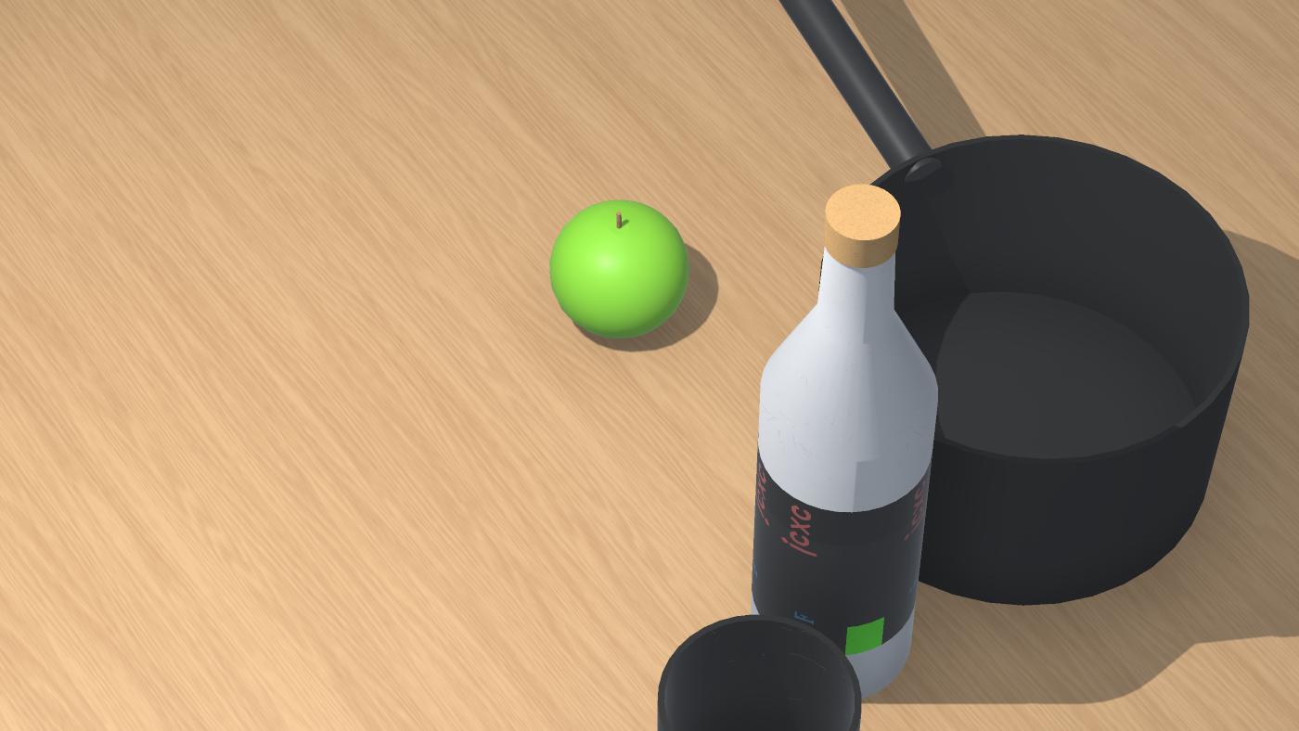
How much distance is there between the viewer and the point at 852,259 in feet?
4.324

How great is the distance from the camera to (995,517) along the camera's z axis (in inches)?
59.39

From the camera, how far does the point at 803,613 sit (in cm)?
147.8

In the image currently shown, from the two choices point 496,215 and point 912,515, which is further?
point 496,215

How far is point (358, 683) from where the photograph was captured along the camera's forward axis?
1.535 m

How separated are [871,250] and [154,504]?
1.479 feet

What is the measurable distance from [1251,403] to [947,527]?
0.204m

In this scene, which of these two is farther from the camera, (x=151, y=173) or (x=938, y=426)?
(x=151, y=173)

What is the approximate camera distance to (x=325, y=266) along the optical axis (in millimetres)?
1695

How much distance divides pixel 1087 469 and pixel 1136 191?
0.180 metres

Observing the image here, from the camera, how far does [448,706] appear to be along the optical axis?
1528mm

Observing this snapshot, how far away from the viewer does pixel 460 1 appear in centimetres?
181.5

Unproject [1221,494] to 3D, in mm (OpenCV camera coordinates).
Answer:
(278, 63, 1604)

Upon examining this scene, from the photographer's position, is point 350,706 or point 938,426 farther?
point 938,426

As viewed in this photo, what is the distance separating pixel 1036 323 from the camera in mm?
1666

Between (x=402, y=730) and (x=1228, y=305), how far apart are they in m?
0.437

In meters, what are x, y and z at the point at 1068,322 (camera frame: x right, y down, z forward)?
(0.212, -0.022, 1.667)
